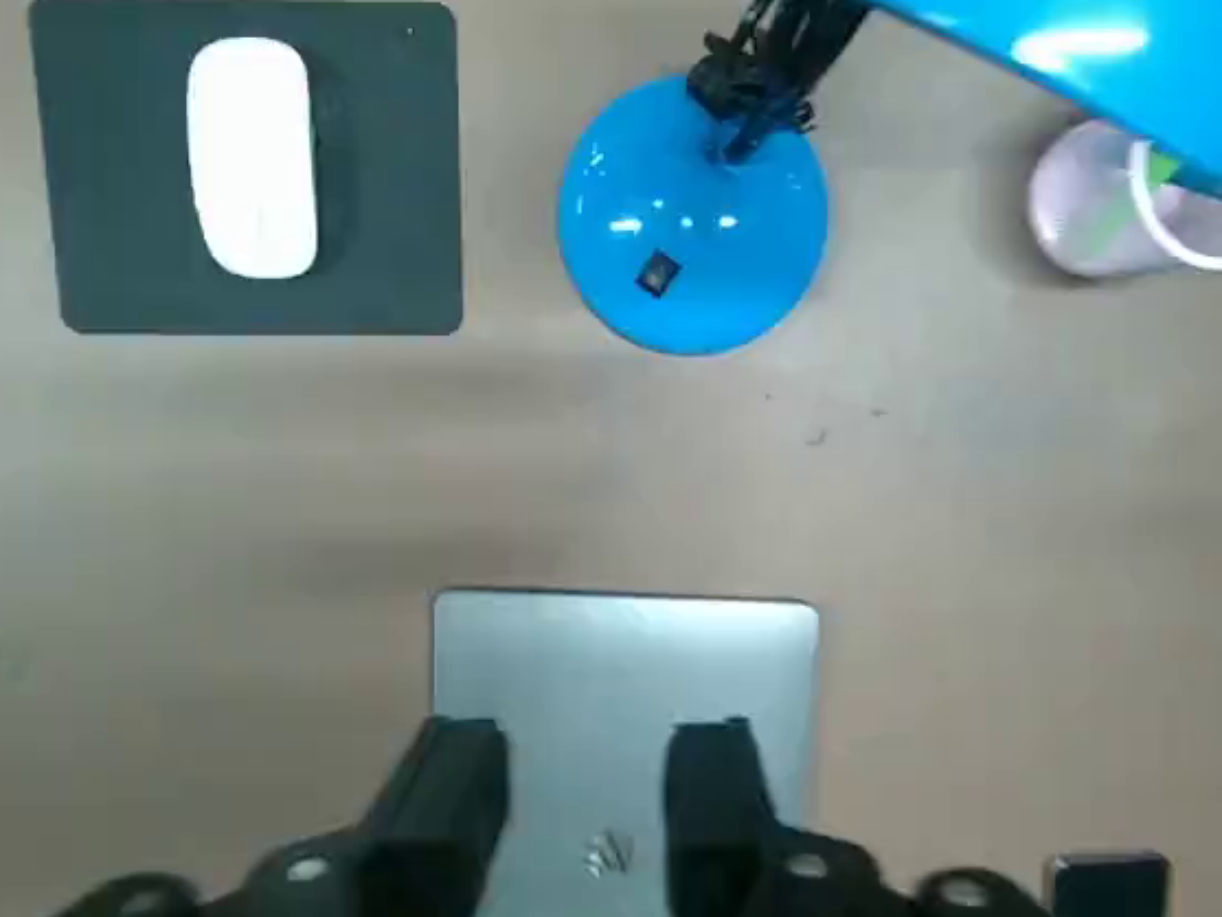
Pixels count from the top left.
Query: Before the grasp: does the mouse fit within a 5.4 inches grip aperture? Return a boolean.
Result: true
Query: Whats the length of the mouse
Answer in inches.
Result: approx. 4 inches
